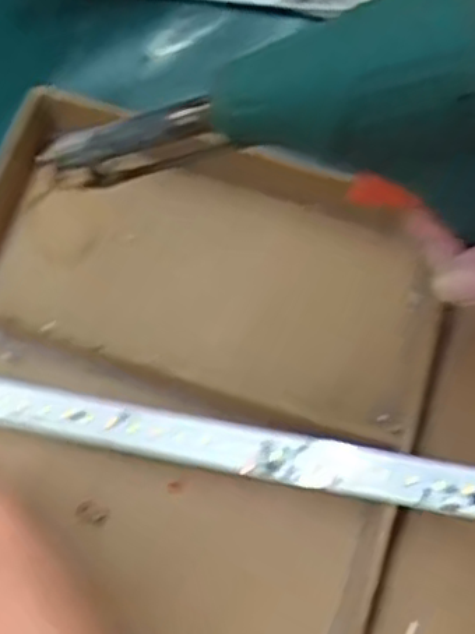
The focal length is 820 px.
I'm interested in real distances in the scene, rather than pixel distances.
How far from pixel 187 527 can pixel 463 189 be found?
0.585 ft

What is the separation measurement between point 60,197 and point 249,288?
9.7cm

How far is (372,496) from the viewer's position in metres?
0.326

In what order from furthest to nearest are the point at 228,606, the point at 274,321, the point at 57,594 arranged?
the point at 274,321
the point at 228,606
the point at 57,594

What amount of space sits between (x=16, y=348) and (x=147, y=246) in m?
0.076

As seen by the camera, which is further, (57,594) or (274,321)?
(274,321)

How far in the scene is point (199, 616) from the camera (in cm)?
34.0

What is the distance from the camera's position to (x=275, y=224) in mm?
372

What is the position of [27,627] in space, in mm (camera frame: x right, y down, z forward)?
(-63, 93, 244)

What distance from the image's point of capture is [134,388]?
0.361m

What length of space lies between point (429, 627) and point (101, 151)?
0.230 m

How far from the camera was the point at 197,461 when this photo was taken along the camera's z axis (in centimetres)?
33.8

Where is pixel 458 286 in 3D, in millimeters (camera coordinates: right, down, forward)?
(70, -10, 278)

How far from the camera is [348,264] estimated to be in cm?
36.9

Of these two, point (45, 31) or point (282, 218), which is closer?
point (282, 218)

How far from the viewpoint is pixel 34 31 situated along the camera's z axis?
0.413 metres

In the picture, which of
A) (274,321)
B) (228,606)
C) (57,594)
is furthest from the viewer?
(274,321)

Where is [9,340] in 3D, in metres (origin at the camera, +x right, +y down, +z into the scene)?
(-0.102, 0.010, 0.358)

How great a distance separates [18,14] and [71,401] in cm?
20.9

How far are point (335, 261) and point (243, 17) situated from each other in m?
0.149

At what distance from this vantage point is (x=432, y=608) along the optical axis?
348 millimetres

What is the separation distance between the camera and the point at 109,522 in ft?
1.138

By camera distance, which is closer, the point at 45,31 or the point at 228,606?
the point at 228,606
